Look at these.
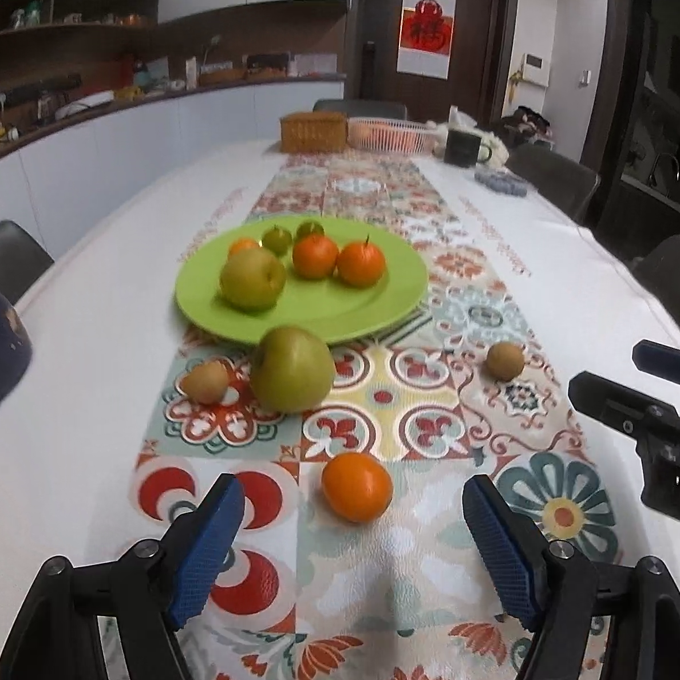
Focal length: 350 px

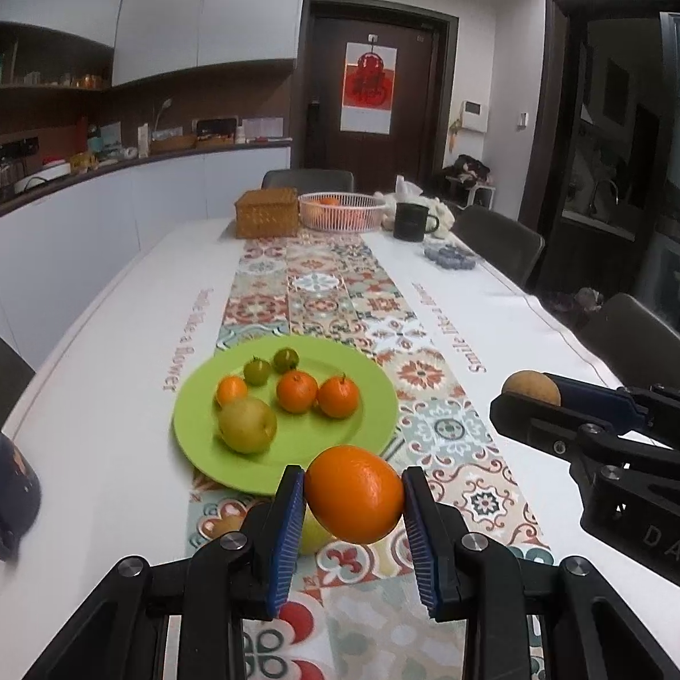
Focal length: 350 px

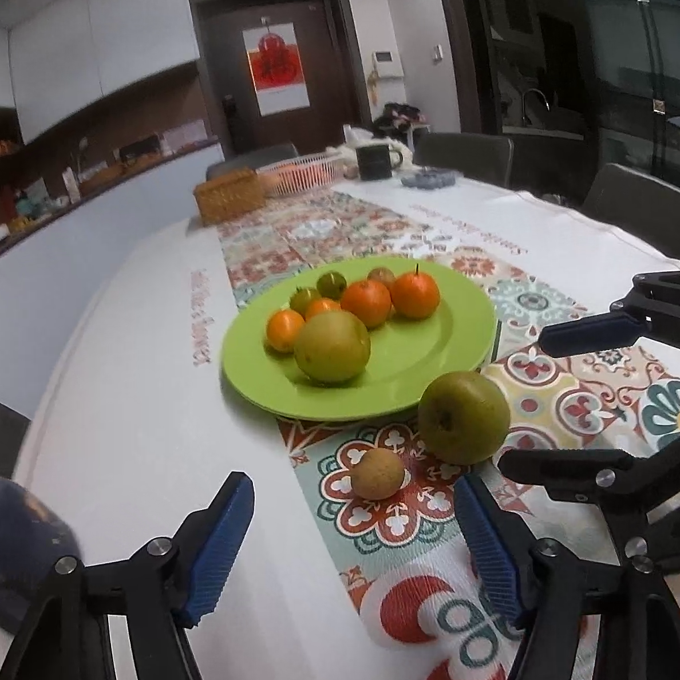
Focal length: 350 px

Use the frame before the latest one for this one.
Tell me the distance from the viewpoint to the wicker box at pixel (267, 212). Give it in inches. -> about 30.4 in
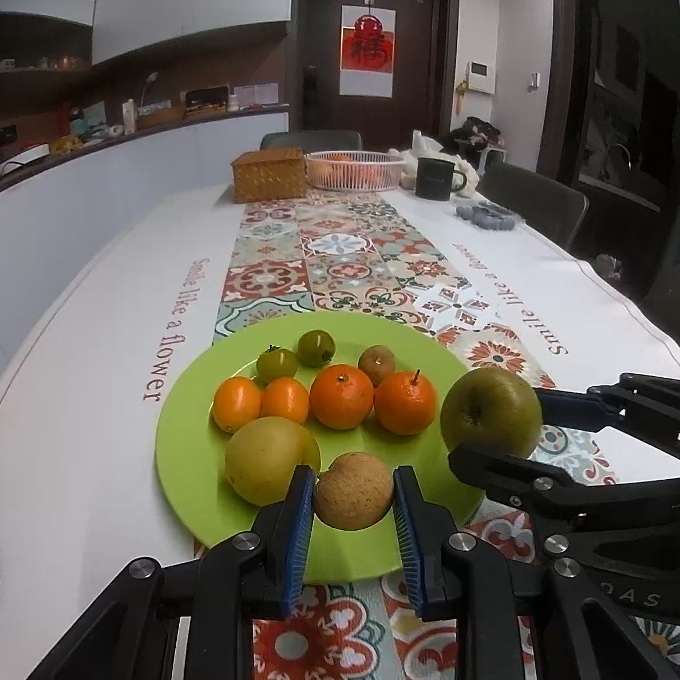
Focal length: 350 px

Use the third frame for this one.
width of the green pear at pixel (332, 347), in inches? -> about 2.0 in
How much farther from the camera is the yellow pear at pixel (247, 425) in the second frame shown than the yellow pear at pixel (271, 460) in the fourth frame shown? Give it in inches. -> 4.4 in
